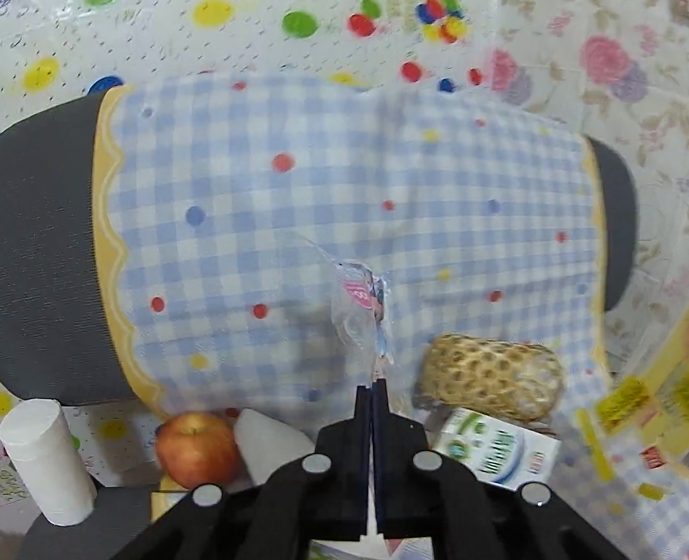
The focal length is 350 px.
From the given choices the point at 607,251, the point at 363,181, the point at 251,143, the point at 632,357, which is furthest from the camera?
the point at 632,357

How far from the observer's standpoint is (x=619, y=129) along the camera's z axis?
0.445 m

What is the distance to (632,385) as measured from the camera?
0.643ft

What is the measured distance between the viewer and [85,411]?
37.8cm

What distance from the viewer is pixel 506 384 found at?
0.287 m

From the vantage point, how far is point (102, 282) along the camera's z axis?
226 millimetres

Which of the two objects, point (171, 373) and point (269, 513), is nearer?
point (269, 513)

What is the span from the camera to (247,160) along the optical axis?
0.816 ft

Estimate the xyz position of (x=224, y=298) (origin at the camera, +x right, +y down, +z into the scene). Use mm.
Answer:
(-93, 13, 258)

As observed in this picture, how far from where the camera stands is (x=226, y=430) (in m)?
0.287

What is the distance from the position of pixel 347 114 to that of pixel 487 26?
1.997 ft

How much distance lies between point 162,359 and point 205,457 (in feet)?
0.299

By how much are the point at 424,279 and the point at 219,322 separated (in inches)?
7.49

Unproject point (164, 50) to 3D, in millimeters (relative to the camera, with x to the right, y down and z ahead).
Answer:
(-215, -275, 299)

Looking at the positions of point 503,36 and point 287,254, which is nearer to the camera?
point 287,254

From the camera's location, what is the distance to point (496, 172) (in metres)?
0.336

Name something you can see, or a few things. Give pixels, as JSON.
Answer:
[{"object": "clear pink-printed wrapper", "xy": [355, 299]}]

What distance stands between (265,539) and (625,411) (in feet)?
0.956
